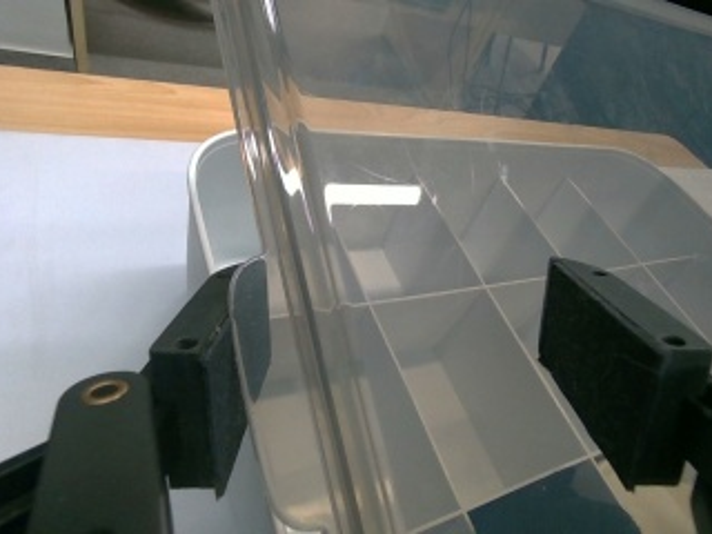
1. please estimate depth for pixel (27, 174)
25.0 centimeters
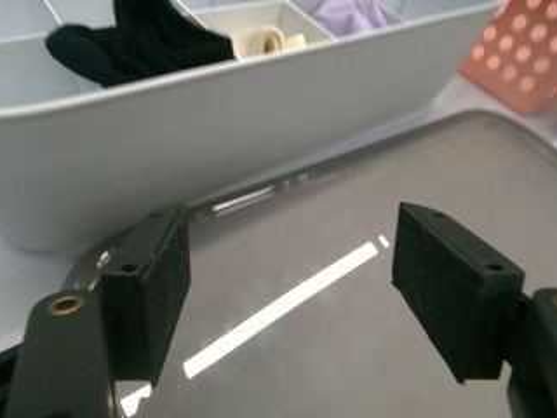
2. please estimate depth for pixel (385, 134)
25.1 centimeters
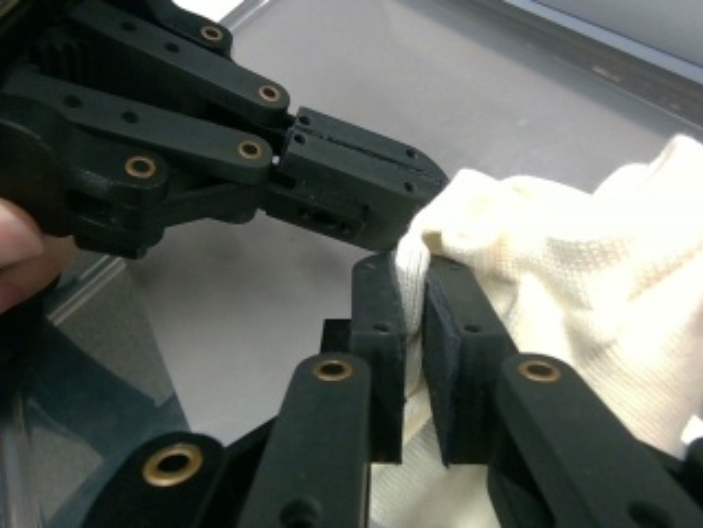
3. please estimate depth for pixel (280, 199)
11.0 centimeters
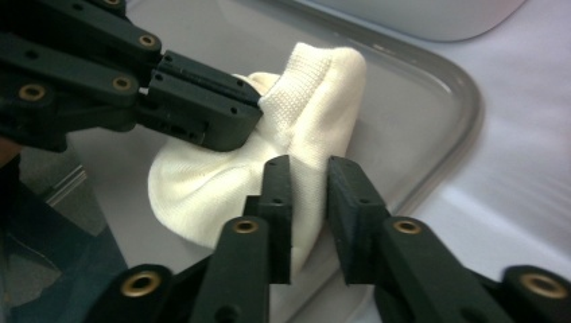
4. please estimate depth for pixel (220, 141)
9.8 centimeters
